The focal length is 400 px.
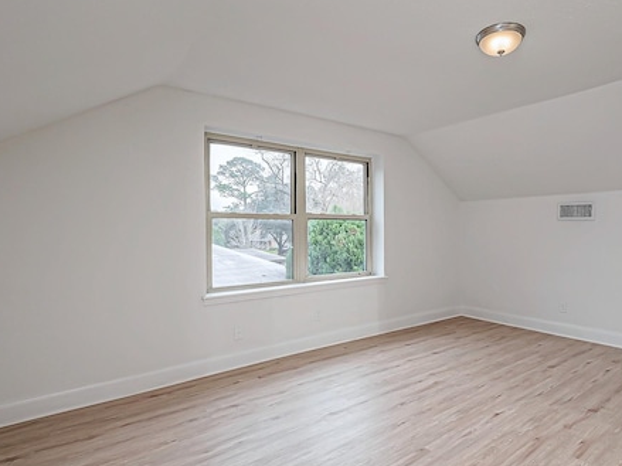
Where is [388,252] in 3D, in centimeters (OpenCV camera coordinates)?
(93, 23, 456)

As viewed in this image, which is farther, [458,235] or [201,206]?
[458,235]

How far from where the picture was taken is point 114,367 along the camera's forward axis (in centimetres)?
309

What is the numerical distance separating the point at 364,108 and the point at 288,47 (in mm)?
1296

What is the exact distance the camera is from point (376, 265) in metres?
4.59

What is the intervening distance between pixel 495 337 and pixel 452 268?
1.26 meters

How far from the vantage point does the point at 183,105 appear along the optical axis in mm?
3350

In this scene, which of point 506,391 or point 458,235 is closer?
point 506,391

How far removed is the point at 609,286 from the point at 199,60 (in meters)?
4.29

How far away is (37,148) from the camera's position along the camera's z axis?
2.87 m

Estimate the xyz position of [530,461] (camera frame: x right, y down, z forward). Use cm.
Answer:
(116, 120, 195)

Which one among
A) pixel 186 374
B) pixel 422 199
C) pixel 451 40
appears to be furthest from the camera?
pixel 422 199

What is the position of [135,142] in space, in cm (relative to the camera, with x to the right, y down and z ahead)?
(-129, -68, 317)

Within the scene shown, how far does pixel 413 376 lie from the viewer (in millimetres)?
3180

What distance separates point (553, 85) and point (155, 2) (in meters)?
2.73

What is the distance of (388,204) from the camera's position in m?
4.56

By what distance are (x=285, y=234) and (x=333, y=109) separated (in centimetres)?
129

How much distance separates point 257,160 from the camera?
3.86 meters

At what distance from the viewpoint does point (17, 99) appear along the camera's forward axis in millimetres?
2155

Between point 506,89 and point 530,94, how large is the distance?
244 millimetres

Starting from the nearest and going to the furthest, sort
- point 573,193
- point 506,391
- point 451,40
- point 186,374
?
1. point 451,40
2. point 506,391
3. point 186,374
4. point 573,193

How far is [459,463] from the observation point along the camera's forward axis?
198 cm
